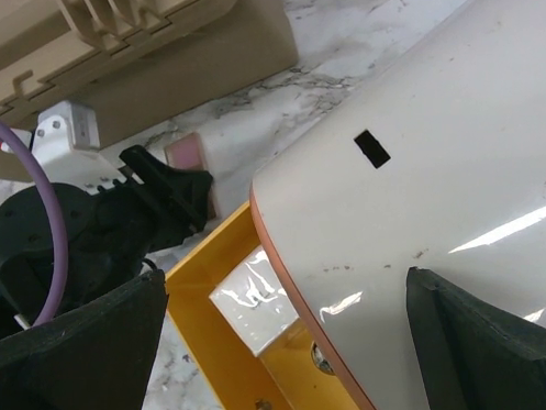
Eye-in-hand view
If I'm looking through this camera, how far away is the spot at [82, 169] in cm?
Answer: That's 35.7 centimeters.
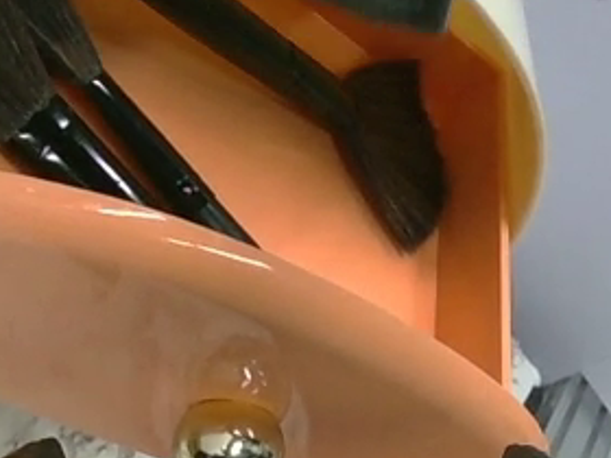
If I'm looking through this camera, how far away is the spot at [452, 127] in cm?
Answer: That's 28.8 centimeters.
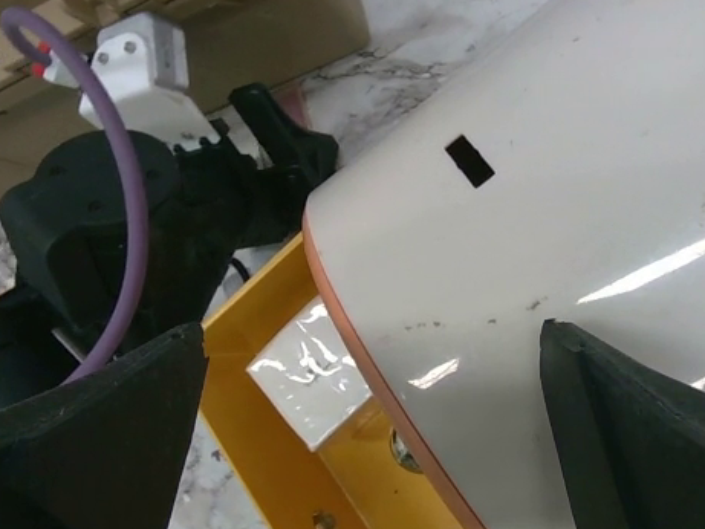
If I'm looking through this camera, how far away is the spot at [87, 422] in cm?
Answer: That's 9.6 centimeters.
